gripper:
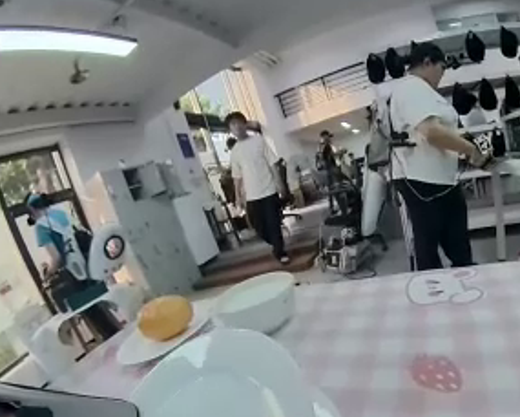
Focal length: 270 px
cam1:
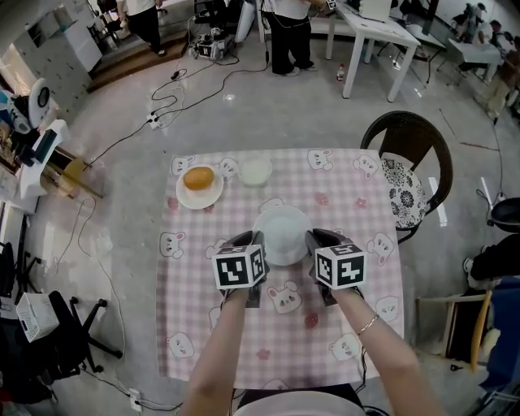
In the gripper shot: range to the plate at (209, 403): 126 mm
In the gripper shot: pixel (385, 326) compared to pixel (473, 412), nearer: pixel (473, 412)
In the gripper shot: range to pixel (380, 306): 261 mm
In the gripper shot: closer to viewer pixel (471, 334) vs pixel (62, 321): pixel (471, 334)
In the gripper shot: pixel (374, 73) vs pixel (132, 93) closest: pixel (374, 73)
